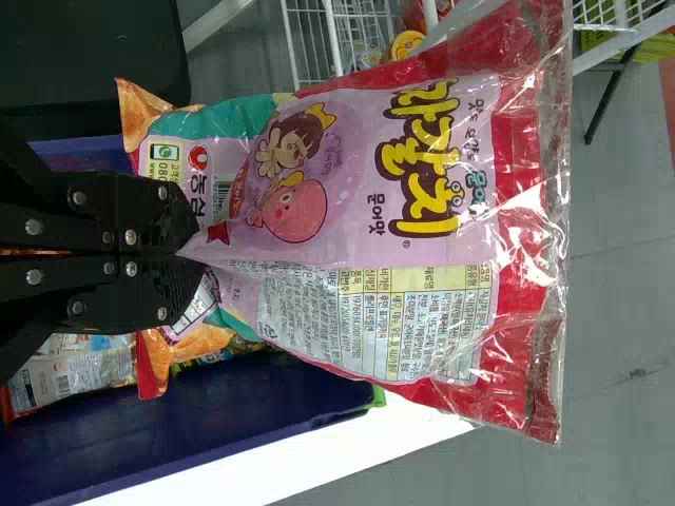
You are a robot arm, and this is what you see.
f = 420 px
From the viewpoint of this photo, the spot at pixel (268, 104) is 20.2 centimetres away.
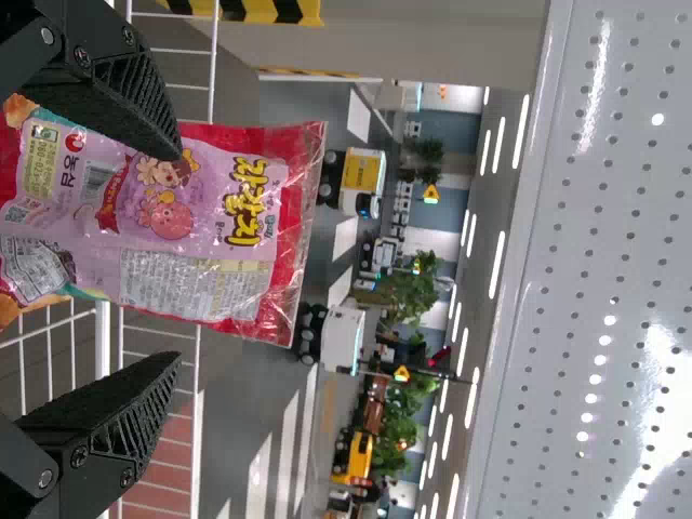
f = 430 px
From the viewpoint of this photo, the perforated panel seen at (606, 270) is 30.8 centimetres away.
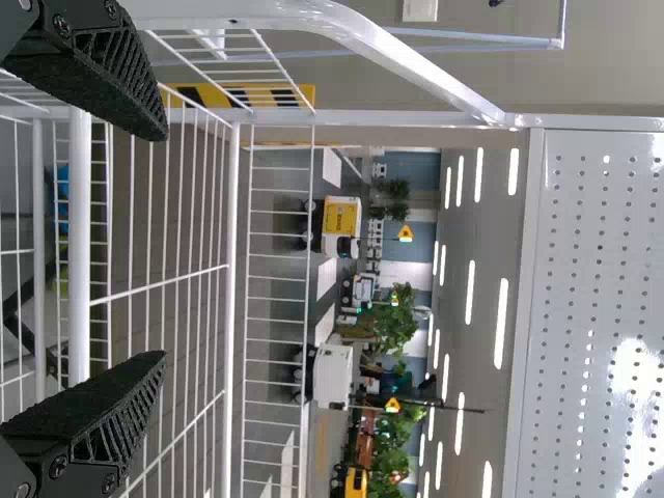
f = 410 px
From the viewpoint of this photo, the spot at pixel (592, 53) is 132.1 centimetres away.
